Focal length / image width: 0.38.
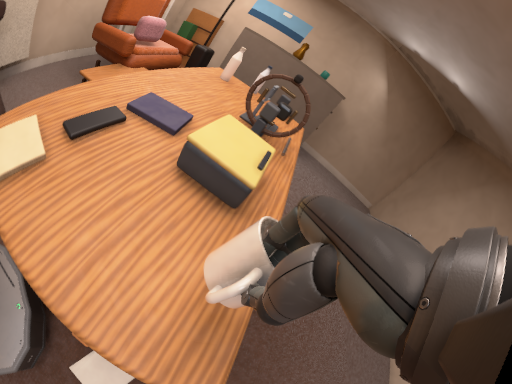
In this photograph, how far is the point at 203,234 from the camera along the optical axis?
368 mm

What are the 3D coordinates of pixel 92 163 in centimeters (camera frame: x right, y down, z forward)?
(-33.3, -5.8, 29.9)

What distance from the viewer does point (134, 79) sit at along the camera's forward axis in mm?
555

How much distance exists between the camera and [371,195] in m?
3.622

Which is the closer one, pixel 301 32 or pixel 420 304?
pixel 420 304

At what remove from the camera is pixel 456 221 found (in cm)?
168.7

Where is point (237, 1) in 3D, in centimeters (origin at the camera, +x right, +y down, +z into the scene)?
(-32.7, -336.5, 228.5)

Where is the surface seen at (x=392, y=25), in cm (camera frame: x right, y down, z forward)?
(191.4, -233.5, 154.3)

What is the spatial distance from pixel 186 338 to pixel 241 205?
0.325 meters

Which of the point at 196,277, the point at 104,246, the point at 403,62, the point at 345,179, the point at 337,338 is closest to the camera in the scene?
the point at 104,246

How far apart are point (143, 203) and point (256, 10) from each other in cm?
372.7

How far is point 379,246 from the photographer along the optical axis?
6.1 centimetres

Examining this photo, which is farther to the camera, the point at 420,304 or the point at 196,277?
the point at 196,277

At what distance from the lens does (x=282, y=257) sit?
0.188 m

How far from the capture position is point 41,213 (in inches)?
7.18

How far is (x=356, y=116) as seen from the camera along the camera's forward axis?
2930 mm

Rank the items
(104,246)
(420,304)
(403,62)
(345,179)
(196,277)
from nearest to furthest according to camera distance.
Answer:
(420,304) < (104,246) < (196,277) < (403,62) < (345,179)

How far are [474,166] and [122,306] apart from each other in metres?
3.938

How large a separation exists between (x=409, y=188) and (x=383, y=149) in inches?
36.93

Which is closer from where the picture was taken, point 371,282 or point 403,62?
point 371,282

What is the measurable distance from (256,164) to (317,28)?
3336 millimetres

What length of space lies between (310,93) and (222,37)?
6.580ft

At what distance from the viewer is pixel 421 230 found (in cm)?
224.6
